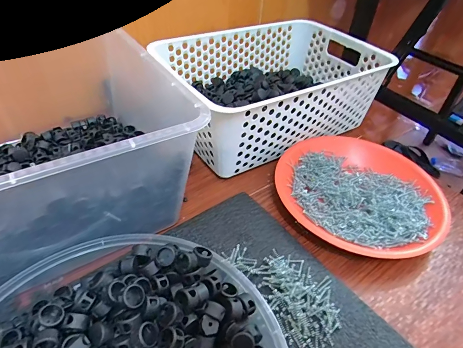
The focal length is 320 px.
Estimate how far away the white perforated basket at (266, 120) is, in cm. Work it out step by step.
Endpoints: (195, 143), (398, 63)
Physical size: about 33.1 cm
Apparent size = sqrt((398 - 195)^2 + (143 - 63)^2) = 218 px
Distance from the camera = focal length * physical size / apparent size = 320 * 33.1 / 218 = 48.6 cm
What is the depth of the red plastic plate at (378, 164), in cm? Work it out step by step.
Endpoints: (280, 156), (445, 238)
Physical size: about 22.5 cm
Apparent size = sqrt((445 - 280)^2 + (238 - 156)^2) = 184 px
Distance from the camera = focal length * physical size / apparent size = 320 * 22.5 / 184 = 39.1 cm
